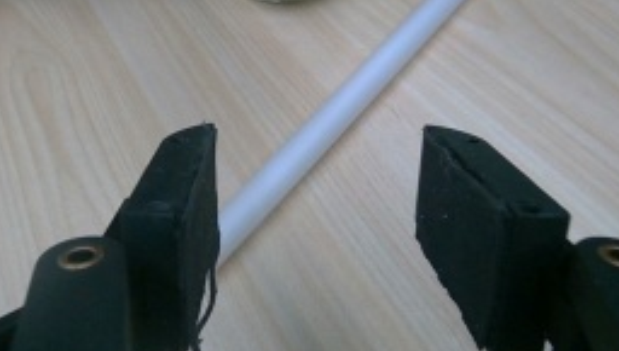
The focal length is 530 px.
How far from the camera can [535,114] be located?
7.33 inches

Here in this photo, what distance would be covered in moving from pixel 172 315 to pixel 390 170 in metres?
0.114

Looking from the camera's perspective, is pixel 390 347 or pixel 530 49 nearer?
pixel 390 347

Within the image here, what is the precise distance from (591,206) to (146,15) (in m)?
0.183

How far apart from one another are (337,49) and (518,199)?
14.1 cm

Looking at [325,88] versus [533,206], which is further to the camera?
[325,88]

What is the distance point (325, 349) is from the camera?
0.149m

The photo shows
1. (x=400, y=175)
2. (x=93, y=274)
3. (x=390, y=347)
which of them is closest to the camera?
(x=93, y=274)

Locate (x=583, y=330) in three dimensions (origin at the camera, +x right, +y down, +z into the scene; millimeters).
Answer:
(33, 19, 68)

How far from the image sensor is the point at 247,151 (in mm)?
183

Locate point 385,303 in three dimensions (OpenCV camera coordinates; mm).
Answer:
(21, 36, 155)

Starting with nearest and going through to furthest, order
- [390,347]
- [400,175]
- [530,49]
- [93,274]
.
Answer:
[93,274] → [390,347] → [400,175] → [530,49]

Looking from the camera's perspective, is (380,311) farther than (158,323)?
Yes

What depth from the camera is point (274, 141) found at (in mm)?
184

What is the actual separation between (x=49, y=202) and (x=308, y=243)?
90mm

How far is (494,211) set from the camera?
7.6 centimetres

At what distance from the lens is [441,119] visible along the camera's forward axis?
0.612 ft

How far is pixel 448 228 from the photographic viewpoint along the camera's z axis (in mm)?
92

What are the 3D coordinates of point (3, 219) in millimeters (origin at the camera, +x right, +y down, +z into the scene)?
(-104, 15, 172)

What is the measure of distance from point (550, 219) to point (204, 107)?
143mm

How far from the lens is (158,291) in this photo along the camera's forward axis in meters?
0.073

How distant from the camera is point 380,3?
0.217m

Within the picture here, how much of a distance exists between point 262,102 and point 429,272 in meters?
0.083
